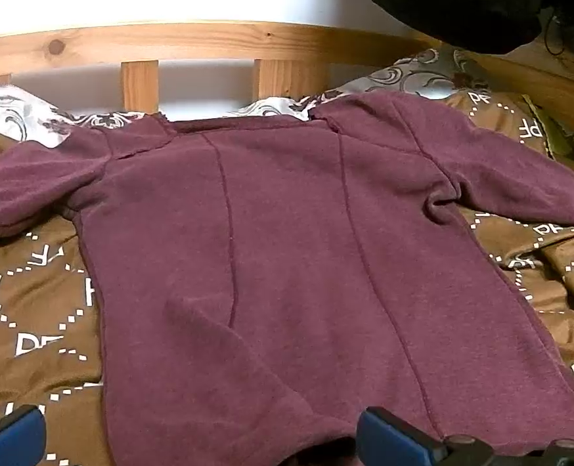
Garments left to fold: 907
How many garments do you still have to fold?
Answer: You have 907 garments left to fold.
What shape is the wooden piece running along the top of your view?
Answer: It is a long, straight, horizontal beam.
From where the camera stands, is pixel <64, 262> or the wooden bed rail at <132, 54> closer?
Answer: pixel <64, 262>
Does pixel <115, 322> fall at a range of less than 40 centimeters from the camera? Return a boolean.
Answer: True
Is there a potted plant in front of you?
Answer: No, there isn't.
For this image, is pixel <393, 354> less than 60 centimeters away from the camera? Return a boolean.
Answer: True
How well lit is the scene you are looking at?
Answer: Brightly lit and clear.
